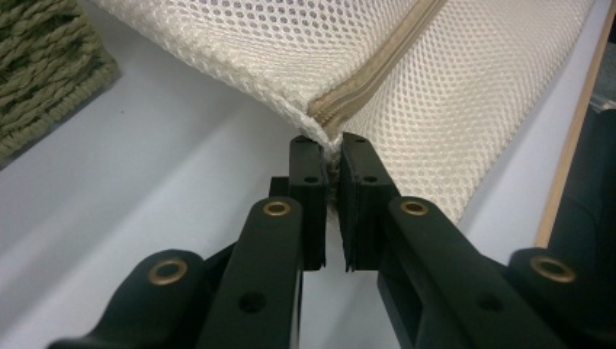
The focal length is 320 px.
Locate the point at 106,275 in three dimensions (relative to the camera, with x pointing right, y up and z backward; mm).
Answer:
(-72, -36, -112)

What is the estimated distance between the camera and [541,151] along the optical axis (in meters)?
0.157

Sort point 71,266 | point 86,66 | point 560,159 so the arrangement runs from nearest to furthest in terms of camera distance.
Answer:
point 71,266, point 86,66, point 560,159

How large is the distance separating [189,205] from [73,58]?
7.7cm

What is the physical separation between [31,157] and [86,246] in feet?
0.158

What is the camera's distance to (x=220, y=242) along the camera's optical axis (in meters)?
0.121

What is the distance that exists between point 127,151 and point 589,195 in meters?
0.212

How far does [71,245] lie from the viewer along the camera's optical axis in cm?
11.5

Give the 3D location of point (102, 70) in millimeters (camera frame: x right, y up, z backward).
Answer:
(-91, 46, -139)

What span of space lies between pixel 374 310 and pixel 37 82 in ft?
0.503

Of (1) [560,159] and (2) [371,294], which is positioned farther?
(1) [560,159]

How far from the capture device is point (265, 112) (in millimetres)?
151

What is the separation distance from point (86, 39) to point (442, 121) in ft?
0.485

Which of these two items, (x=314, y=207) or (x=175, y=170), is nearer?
(x=314, y=207)

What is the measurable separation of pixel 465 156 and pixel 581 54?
153 millimetres

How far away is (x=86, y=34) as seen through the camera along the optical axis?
0.125 metres

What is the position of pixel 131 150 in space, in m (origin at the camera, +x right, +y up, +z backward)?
(-0.076, 0.010, -0.135)

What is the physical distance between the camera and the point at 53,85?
0.409 ft

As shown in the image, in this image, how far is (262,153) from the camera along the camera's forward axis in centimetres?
14.1

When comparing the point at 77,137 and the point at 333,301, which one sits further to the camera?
the point at 77,137

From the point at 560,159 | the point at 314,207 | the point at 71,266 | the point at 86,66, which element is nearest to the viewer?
the point at 314,207

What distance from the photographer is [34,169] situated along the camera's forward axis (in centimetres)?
12.7

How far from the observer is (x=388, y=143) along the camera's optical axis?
0.117 m
